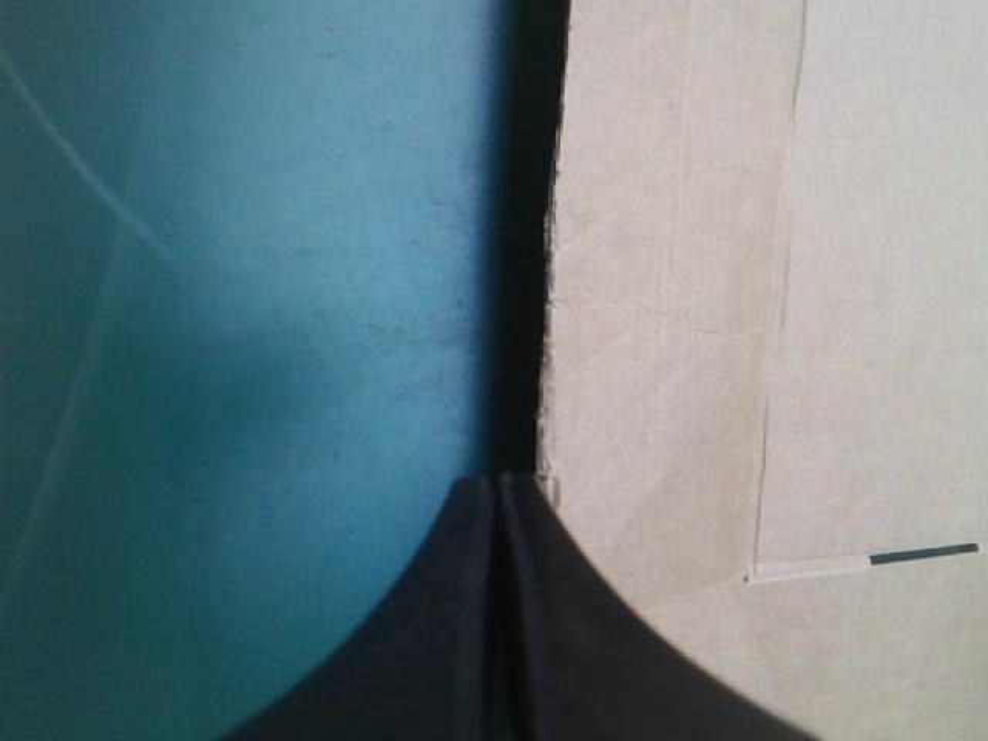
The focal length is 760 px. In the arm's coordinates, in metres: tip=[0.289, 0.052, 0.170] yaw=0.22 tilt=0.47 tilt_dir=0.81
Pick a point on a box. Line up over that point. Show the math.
Box: at (695, 309)
Spot straight below the gripper: (361, 420)
Offset right in the image ≈ 0.109 m
Offset up in the image ≈ 0.023 m
Image right, in the arm's axes = (cos(yaw), sin(yaw)) = (cos(0.22), sin(0.22)) = (0.976, 0.218)
Image up, in the arm's axes = (-sin(yaw), cos(yaw)) = (-0.218, 0.976)
Move = offset right · image right + offset up · image up = 0.109 · (0.976, 0.218) + 0.023 · (-0.218, 0.976) = (0.101, 0.046) m
Goal = tip + move = (0.289, 0.052) + (0.101, 0.046) = (0.390, 0.098) m
Length of the move = √(0.101² + 0.046²) = 0.111 m
Lined up before moving (within 0.02 m)? 0.111 ≥ 0.02, so no
